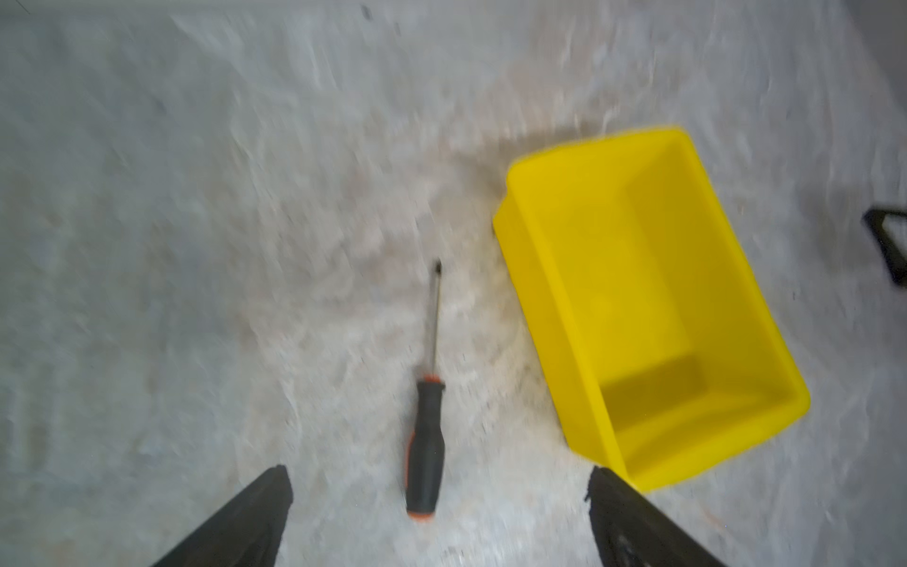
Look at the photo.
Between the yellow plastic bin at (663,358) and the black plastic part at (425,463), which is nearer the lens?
the black plastic part

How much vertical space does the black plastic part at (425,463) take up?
about 2.6 cm

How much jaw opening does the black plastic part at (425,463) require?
about 2.6 cm

